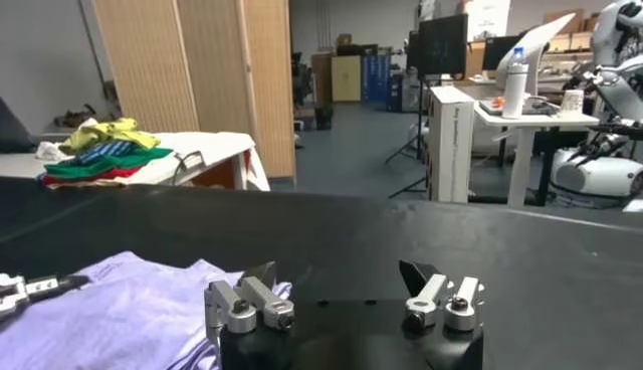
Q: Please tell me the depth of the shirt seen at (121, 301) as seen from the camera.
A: 35.0 cm
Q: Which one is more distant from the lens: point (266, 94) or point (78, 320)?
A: point (266, 94)
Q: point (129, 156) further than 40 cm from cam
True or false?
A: true
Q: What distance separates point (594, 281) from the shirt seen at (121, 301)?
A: 54.2 cm
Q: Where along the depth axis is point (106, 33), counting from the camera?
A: 211.4 cm
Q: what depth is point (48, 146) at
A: 117.8 cm
